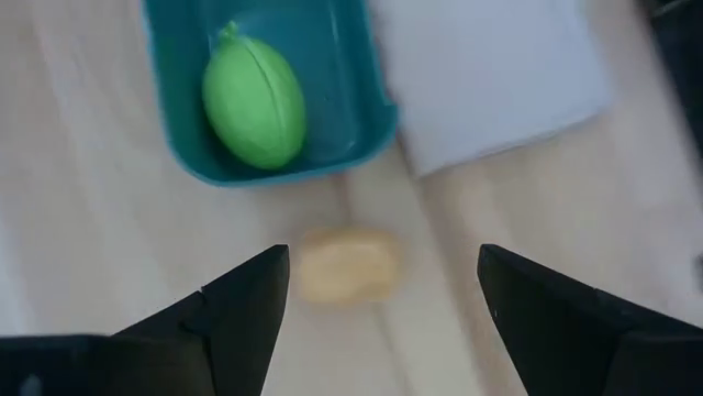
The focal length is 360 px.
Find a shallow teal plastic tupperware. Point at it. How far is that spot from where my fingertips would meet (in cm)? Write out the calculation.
Where the fingertips would meet: at (387, 263), depth ≈ 11.0 cm
Shallow teal plastic tupperware: at (315, 31), depth ≈ 22.3 cm
Forward = object depth − fingertip depth = 22.3 − 11.0 = 11.3 cm
Right of the fingertips ≈ -3.5 cm
Down from the fingertips ≈ -12.6 cm
Total distance = √(forward² + right² + down²) = √(11.3² + (-3.5)² + (-12.6)²) = 17.3 cm
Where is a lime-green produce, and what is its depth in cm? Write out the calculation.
Position in the image: (253, 94)
Edge pixels: (206, 71), (304, 134)
Size in pixels = √((304 − 206)² + (134 − 71)²) = 117 px
Actual size ≈ 5.7 cm
Distance from the camera = focal length × actual size ÷ size in pixels = 360 × 5.7 ÷ 117 = 17.5 cm
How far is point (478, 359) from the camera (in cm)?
22.3
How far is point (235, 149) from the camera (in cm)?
18.5
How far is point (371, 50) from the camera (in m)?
0.192
